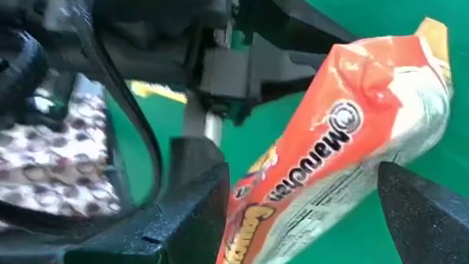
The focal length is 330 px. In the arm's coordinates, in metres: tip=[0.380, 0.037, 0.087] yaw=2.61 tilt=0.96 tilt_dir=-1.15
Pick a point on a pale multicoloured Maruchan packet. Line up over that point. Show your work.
Pale multicoloured Maruchan packet: pixel (369, 117)
Going straight down, the gripper lands at: (311, 182)
Error right in the image ≈ 0.019 m
Error up in the image ≈ 0.021 m
Image right, in the arm's axes = (cos(yaw), sin(yaw)) = (cos(2.61), sin(2.61)) = (-0.862, 0.507)
Image up, in the arm's axes = (-sin(yaw), cos(yaw)) = (-0.507, -0.862)
Move = error right × image right + error up × image up = 0.019 × (-0.862, 0.507) + 0.021 × (-0.507, -0.862) = (-0.027, -0.008) m
Target = tip + move = (0.380, 0.037) + (-0.027, -0.008) = (0.353, 0.029) m
Distance to move = √((-0.027)² + (-0.008)²) = 0.028 m
Lined up already (within 0.02 m)? 0.028 ≥ 0.02, so no
